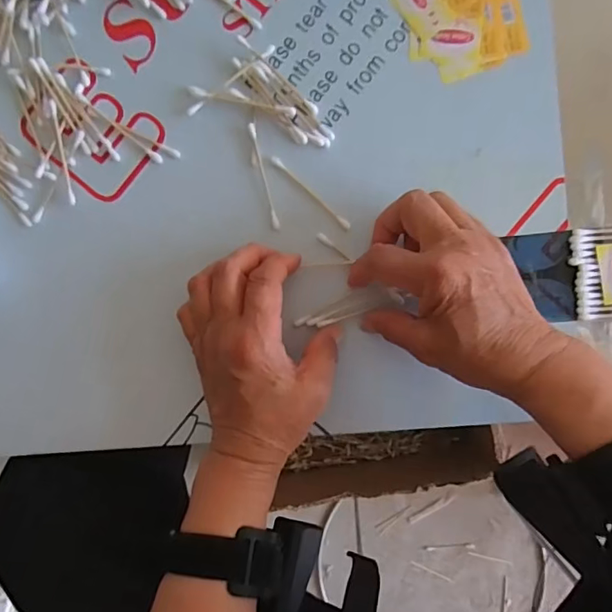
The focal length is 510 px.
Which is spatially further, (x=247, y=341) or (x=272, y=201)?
(x=272, y=201)

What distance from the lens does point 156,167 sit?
0.36 metres

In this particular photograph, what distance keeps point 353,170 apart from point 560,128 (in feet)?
0.46

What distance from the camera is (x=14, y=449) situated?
0.37 metres

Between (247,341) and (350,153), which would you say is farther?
(350,153)

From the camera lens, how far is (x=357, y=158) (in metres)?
0.35

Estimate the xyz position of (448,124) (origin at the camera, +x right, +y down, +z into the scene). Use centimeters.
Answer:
(9.7, -12.3, 34.7)

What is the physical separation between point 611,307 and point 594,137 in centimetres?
11.2

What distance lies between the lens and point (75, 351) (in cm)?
37.0

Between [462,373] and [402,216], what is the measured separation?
10.0 cm

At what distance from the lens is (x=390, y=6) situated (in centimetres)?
35.0

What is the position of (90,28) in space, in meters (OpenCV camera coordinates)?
(-0.151, -0.195, 0.361)

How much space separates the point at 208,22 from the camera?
356mm

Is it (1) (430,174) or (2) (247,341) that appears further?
(1) (430,174)

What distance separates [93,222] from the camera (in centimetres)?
36.0

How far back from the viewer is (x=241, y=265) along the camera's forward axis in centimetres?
31.4

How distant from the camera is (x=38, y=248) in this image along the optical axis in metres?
0.36

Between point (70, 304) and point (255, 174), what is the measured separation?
0.16 m

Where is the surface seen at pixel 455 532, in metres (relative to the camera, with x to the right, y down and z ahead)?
(0.233, 0.354, 0.781)

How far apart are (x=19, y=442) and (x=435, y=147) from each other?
0.36 m

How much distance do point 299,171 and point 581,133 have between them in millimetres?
187
